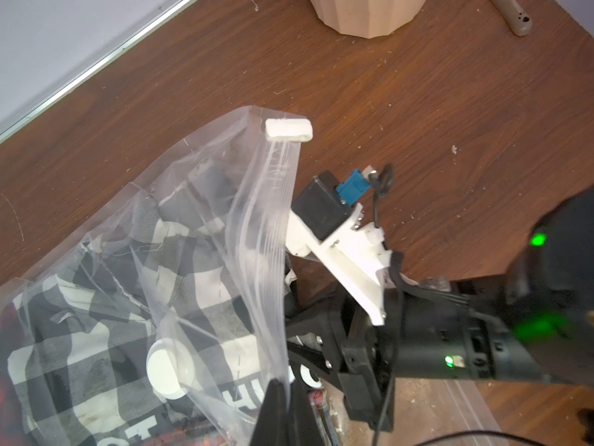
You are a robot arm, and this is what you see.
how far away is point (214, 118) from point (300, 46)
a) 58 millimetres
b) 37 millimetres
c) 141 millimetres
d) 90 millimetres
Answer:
c)
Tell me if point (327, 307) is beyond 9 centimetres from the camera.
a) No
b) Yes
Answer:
b)
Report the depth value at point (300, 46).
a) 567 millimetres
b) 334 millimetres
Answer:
b)
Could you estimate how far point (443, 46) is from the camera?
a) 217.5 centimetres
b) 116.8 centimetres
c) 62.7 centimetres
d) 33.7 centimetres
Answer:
d)
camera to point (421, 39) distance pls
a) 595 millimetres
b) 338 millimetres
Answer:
b)
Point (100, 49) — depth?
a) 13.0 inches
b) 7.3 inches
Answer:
a)
